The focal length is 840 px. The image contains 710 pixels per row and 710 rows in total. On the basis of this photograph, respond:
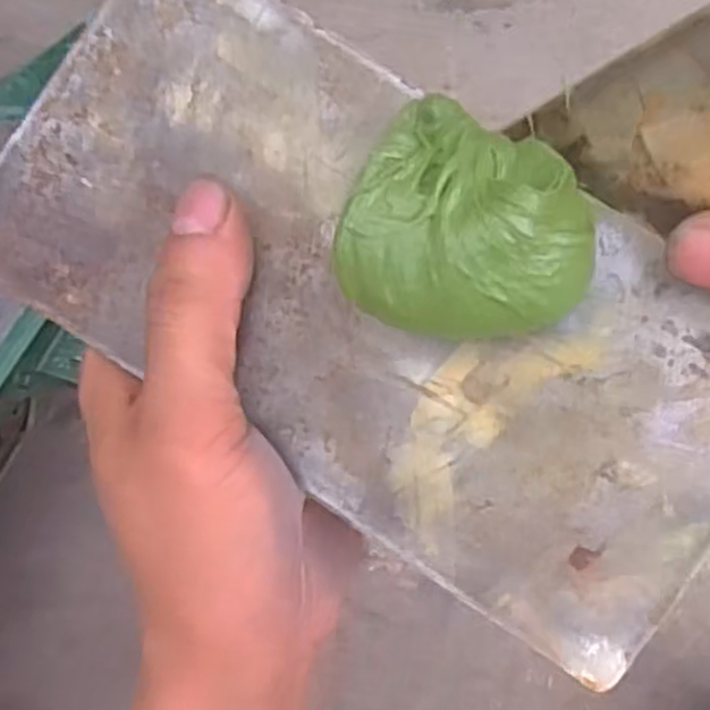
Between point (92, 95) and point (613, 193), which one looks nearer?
point (613, 193)

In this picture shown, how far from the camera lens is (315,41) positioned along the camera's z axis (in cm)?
21.8

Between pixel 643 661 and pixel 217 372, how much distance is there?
51.2 cm

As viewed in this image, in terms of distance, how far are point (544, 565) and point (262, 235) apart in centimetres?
10.9

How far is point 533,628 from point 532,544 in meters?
0.020

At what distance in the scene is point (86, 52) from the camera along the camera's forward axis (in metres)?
0.222

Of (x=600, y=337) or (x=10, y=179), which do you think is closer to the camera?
(x=600, y=337)

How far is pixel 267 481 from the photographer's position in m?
0.200

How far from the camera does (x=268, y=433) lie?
0.704 ft

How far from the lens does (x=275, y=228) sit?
8.57 inches

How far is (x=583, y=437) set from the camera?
19.8 cm

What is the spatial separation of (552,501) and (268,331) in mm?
83

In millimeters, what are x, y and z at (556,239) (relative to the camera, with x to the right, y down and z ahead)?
(44, -25, 181)

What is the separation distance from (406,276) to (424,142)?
0.032 m

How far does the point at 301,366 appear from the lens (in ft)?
0.702

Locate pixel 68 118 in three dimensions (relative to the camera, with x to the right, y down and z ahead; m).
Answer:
(-0.072, -0.059, 0.223)

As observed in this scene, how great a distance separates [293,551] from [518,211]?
0.098 m

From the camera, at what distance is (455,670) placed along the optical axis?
608 millimetres

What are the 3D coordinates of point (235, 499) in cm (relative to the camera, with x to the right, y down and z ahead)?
(-2.7, 3.4, 19.4)

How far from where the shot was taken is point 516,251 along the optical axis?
0.587 feet
